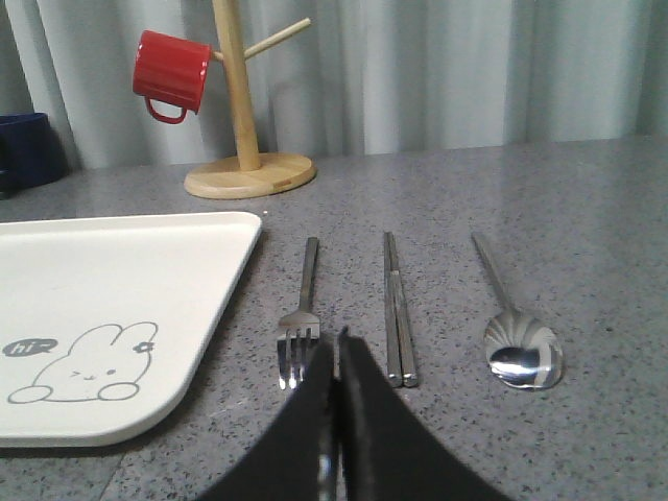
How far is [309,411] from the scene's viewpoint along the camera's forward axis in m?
0.083

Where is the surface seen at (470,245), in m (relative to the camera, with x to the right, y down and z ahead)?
(0.106, 0.006, 0.391)

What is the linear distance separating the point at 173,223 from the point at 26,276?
12.0 cm

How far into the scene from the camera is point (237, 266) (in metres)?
0.356

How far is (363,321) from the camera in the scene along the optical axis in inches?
12.04

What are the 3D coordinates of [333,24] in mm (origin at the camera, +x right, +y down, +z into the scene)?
(3, -255, 617)

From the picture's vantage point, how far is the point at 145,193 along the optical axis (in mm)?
574

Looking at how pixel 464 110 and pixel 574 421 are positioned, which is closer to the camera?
pixel 574 421

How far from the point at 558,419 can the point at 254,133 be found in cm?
44.5

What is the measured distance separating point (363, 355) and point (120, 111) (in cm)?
67.2

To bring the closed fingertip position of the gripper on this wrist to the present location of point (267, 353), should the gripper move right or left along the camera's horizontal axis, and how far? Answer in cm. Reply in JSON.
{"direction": "left", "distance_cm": 3.8}

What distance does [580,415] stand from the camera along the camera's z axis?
0.741 feet

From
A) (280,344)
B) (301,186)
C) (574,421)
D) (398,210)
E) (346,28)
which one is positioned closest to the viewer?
(574,421)

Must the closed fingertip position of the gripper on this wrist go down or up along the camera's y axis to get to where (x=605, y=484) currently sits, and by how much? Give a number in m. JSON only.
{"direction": "down", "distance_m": 0.060}

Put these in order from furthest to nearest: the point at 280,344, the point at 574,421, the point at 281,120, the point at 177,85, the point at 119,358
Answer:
the point at 281,120, the point at 177,85, the point at 119,358, the point at 280,344, the point at 574,421

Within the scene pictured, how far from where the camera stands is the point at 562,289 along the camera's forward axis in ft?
1.062

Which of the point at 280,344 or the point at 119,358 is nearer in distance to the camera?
the point at 280,344

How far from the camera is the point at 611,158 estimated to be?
0.565 m

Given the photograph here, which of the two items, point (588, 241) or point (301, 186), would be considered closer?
point (588, 241)

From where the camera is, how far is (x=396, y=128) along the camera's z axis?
64.9 cm

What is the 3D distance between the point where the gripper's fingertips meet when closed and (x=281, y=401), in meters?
0.142

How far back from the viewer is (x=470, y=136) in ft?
2.146

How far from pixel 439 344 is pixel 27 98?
0.675m

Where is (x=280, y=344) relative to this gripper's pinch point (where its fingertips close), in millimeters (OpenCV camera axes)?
(-29, 23, 149)

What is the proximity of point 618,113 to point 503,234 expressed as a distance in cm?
33.9

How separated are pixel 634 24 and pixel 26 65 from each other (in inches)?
28.77

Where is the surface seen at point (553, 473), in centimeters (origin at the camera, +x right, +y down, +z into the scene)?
(8.6, 9.0, 20.0)
